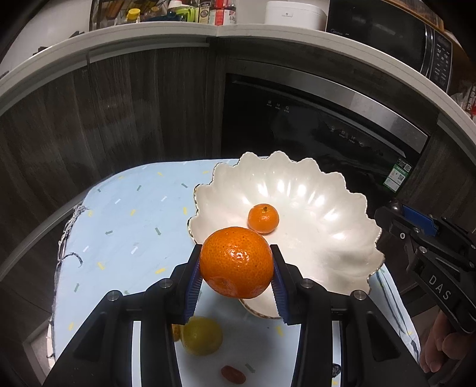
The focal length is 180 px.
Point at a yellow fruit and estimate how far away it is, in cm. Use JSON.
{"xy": [202, 336], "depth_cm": 14.0}
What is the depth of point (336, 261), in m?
0.24
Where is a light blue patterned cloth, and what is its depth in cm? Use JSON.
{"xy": [125, 226], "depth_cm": 26.4}
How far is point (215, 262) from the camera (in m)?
0.09
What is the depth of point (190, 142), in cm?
59.6
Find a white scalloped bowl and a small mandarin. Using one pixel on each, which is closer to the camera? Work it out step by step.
White scalloped bowl: pixel (312, 193), depth ≈ 31.4 cm
Small mandarin: pixel (263, 218), depth ≈ 25.6 cm
Compare the depths: 25.6 < 31.4
Answer: small mandarin
